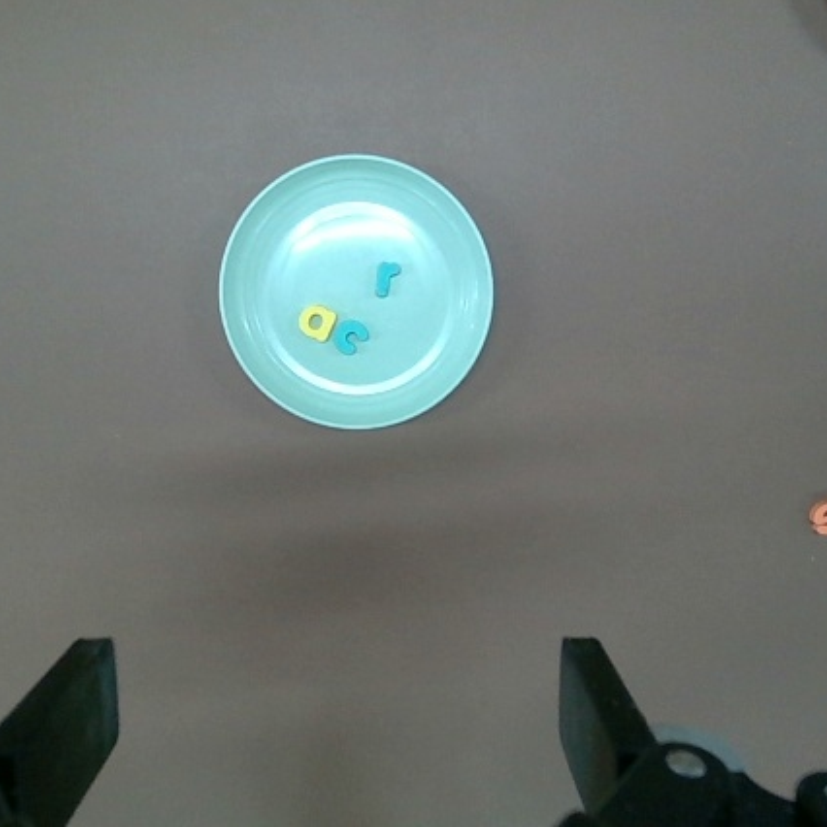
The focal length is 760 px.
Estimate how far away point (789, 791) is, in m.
0.625
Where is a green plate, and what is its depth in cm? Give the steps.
Location: (325, 235)
Edges: (220, 292), (492, 292)
Apparent size = 492 - 220 = 272 px
True size ~ 19.7 cm
Distance = focal length * true size / apparent size = 760 * 19.7 / 272 = 55.0 cm
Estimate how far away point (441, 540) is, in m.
0.593
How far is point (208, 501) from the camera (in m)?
0.585
